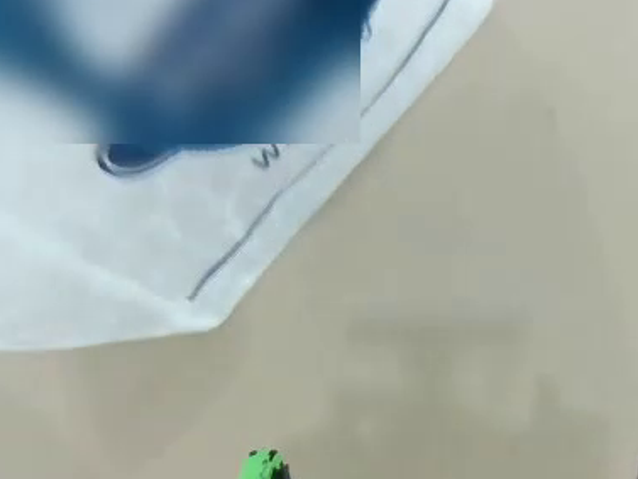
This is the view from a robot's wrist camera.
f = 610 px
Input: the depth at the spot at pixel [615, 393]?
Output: Approx. 27.7 centimetres.
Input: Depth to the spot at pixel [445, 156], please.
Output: Approx. 31.8 centimetres.
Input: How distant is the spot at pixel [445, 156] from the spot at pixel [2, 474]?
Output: Approx. 30.6 centimetres.
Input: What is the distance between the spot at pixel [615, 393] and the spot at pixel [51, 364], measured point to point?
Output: Approx. 30.2 centimetres.
